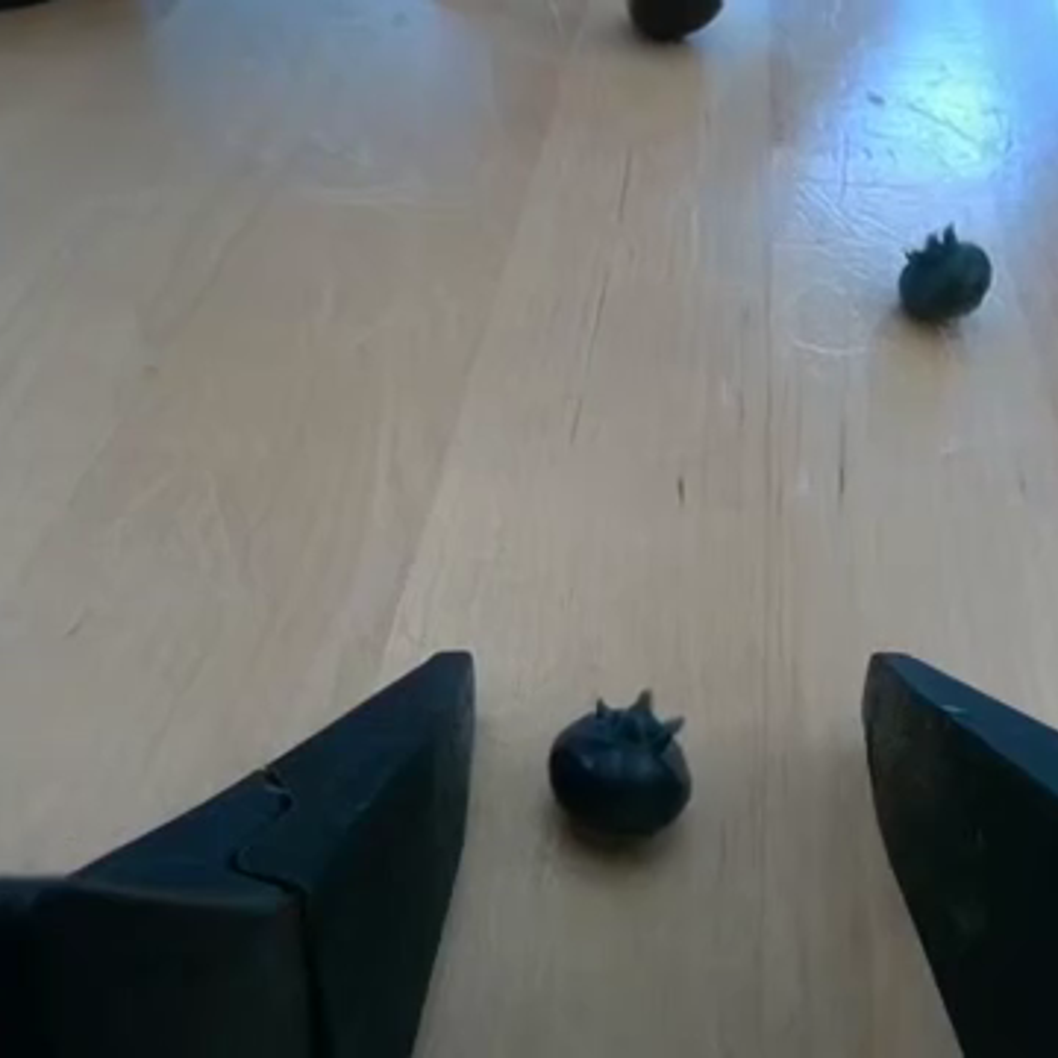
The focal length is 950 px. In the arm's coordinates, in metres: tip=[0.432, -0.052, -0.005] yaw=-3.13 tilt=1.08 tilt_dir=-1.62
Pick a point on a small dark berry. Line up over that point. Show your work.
Small dark berry: at (621, 771)
Going straight down, the gripper lands at: (654, 706)
Gap right in the image ≈ -0.005 m
Gap up in the image ≈ -0.010 m
Image right, in the arm's axes = (cos(yaw), sin(yaw)) = (cos(-3.13), sin(-3.13)) = (-1.000, -0.012)
Image up, in the arm's axes = (-sin(yaw), cos(yaw)) = (0.012, -1.000)
Move = gap right · image right + gap up · image up = -0.005 · (-1.000, -0.012) + (-0.010) · (0.012, -1.000) = (0.005, 0.010) m
Goal = tip + move = (0.432, -0.052) + (0.005, 0.010) = (0.437, -0.042) m
Length of the move = √(0.005² + 0.010²) = 0.011 m
Already lined up (within 0.02 m)? 0.011 < 0.02, so yes
